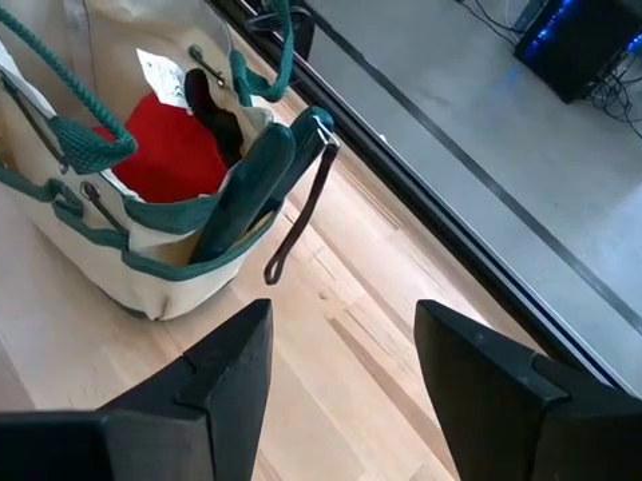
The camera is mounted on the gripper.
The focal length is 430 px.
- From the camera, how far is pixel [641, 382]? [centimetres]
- roughly 157.3 cm
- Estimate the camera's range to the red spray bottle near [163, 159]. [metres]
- roughly 0.246 m
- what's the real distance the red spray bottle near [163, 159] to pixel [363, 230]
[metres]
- roughly 0.186 m
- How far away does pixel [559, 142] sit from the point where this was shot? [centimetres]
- roughly 222.2 cm
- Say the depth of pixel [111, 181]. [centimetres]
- roughly 17.0 cm
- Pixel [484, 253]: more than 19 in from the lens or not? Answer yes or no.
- no
